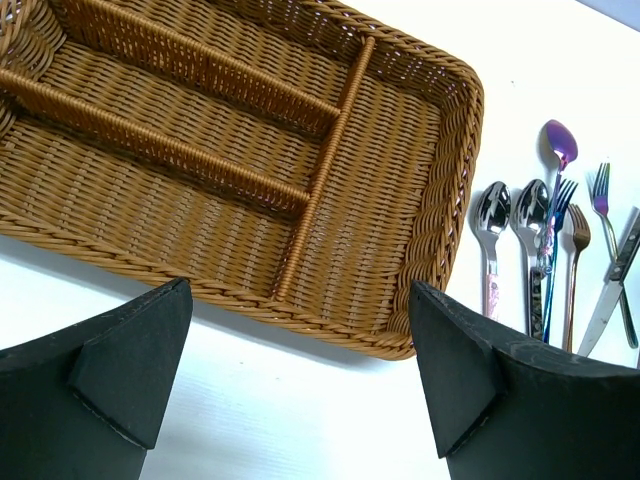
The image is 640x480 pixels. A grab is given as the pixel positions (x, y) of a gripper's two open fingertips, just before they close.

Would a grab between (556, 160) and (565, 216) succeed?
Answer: No

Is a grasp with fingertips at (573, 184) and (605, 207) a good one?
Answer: No

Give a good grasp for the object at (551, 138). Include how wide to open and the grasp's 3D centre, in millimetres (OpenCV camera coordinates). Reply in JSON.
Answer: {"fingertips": [[543, 177], [576, 202]], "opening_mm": 50, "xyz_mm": [285, -62, 448]}

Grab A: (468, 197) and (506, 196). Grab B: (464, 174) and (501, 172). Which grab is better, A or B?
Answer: A

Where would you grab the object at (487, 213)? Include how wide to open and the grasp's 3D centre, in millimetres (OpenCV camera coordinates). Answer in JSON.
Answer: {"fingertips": [[474, 182], [510, 237]], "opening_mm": 69, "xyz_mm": [192, -36, 416]}

